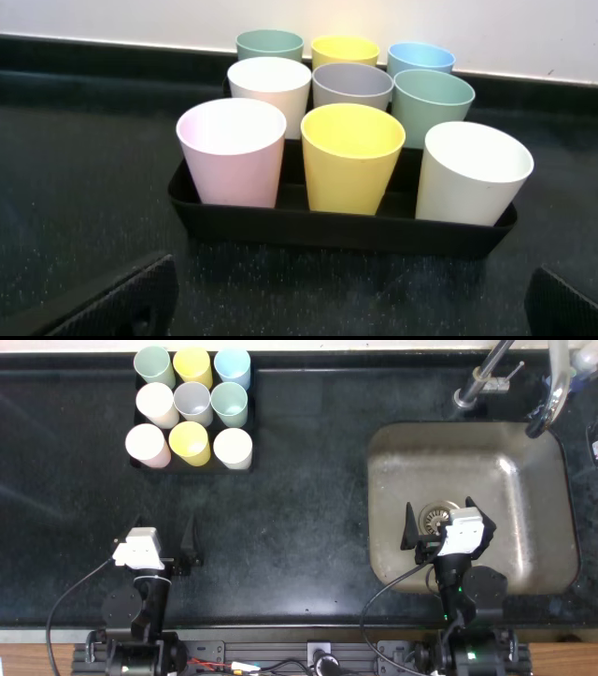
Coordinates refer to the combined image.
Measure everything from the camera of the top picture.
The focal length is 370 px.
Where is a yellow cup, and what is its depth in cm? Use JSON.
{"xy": [352, 157], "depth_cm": 24.3}
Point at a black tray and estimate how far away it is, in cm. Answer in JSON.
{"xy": [341, 236], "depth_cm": 28.2}
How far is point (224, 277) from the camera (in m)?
0.266
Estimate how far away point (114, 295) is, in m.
0.073
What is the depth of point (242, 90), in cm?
31.3
